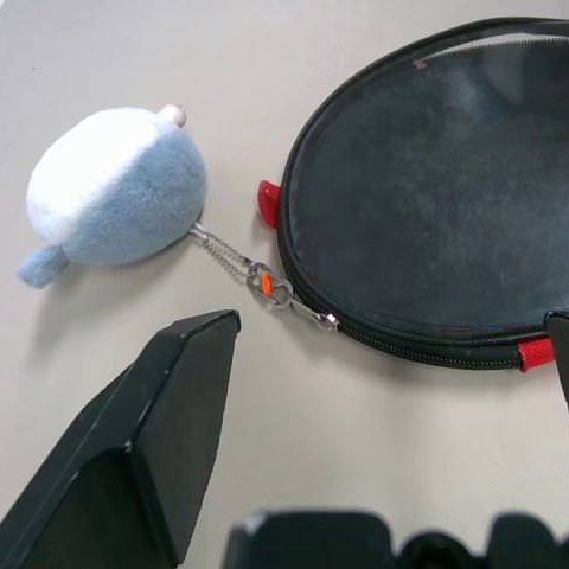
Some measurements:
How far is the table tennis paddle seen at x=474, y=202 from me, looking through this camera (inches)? Maybe 7.6 inches.
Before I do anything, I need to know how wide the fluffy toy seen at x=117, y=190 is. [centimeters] I'd put it at 7.5 centimeters.
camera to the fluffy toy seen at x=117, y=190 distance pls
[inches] It's about 7.5 inches away.
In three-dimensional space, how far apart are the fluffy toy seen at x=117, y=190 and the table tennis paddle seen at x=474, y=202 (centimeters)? Around 14.7 centimeters, point to point.
